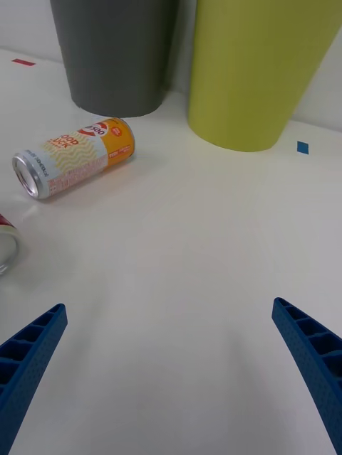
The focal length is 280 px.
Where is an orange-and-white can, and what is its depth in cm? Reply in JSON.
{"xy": [75, 155], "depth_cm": 29.6}
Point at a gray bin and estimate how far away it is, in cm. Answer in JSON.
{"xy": [117, 53], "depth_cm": 38.5}
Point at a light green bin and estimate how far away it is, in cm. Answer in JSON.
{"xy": [260, 67], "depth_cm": 33.7}
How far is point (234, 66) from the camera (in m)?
0.345
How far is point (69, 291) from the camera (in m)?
0.239
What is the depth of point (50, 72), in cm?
55.0
